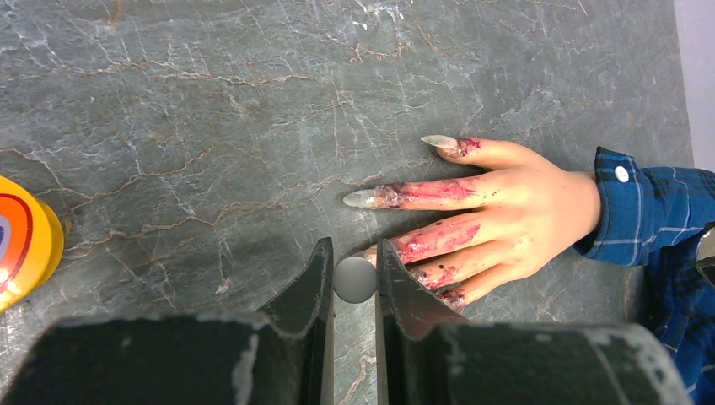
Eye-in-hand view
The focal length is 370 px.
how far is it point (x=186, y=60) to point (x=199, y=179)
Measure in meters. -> About 0.048m
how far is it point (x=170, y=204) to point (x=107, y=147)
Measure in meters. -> About 0.028m
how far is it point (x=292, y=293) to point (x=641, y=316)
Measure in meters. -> About 0.447m
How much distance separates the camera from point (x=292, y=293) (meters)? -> About 0.092m
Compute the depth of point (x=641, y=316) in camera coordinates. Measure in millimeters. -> About 389mm
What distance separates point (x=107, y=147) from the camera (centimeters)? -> About 12.6cm
